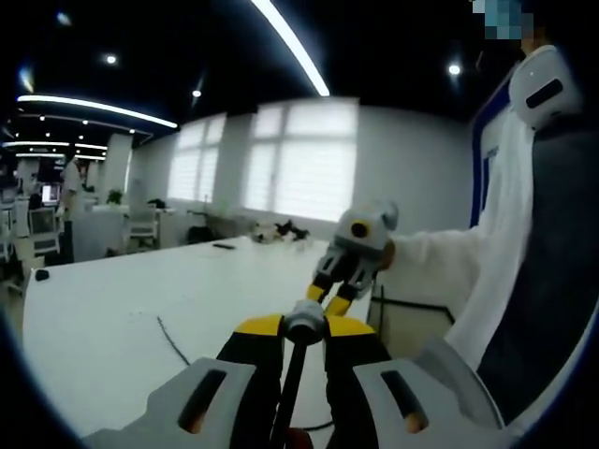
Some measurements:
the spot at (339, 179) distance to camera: 242.8 cm
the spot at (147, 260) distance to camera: 80.8 cm
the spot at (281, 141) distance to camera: 265.3 cm
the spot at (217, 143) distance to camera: 304.8 cm
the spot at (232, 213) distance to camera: 276.7 cm
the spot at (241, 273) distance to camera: 93.2 cm
